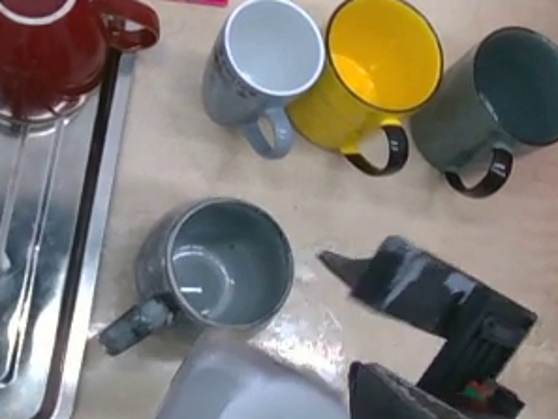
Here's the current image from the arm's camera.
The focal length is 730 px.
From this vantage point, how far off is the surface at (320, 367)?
Around 53.1 centimeters.
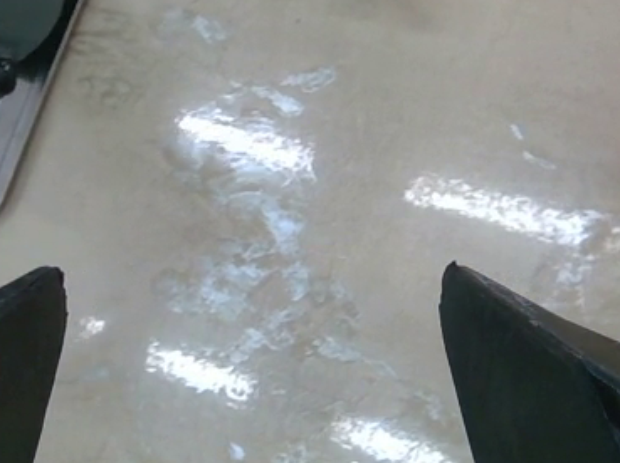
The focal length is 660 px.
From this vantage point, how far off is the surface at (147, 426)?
Around 39.7 centimeters.
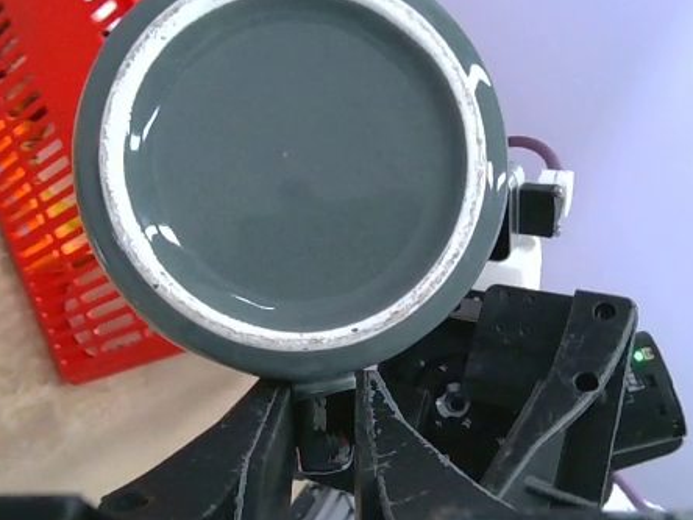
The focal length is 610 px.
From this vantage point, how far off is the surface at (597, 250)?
Around 72.1 centimeters.
